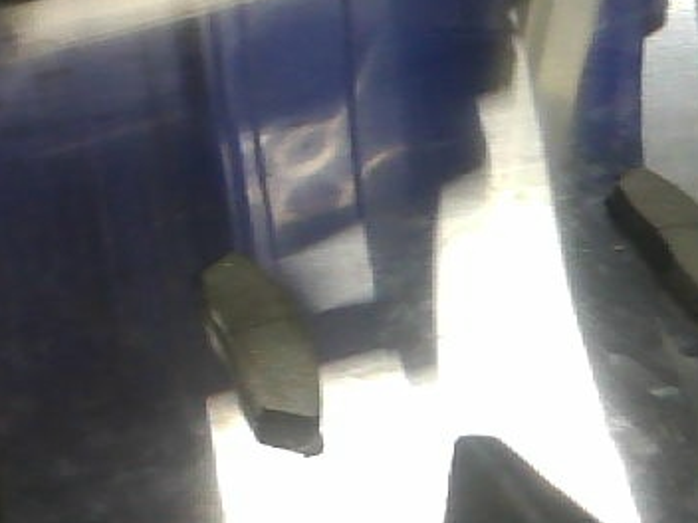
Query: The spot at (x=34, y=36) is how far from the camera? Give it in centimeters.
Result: I'd estimate 60.6 centimeters.
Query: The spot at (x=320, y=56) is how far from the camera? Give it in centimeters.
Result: I'd estimate 62.1 centimeters.
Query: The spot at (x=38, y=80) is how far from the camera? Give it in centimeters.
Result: I'd estimate 56.7 centimeters.
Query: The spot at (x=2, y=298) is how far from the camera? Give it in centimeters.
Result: I'd estimate 42.4 centimeters.
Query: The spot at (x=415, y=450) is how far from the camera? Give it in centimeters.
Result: I'd estimate 38.6 centimeters.
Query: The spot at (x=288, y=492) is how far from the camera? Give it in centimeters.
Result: I'd estimate 36.3 centimeters.
